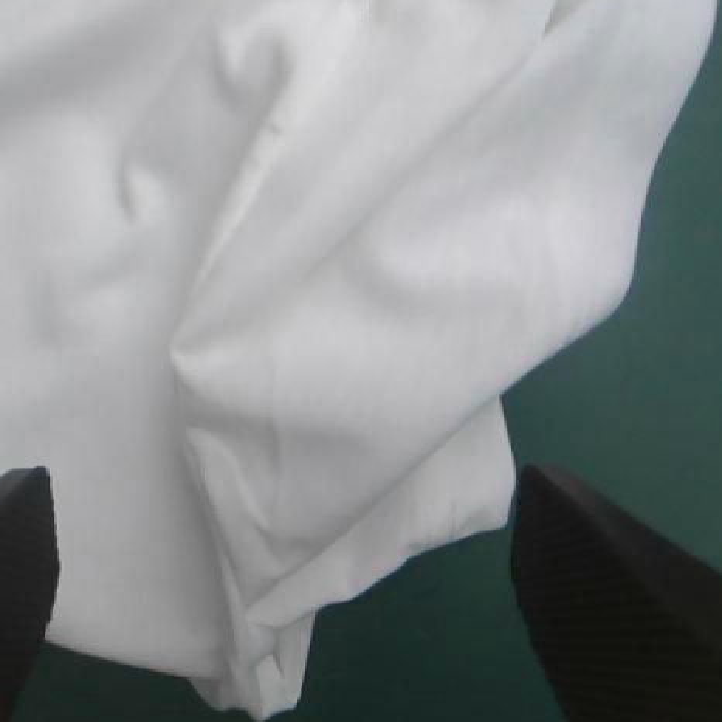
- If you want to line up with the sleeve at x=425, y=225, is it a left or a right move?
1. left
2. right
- 2
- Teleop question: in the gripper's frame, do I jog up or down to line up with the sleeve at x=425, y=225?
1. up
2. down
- 1
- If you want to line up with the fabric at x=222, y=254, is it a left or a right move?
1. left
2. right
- 1
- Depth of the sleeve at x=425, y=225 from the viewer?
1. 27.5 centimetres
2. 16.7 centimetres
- 2
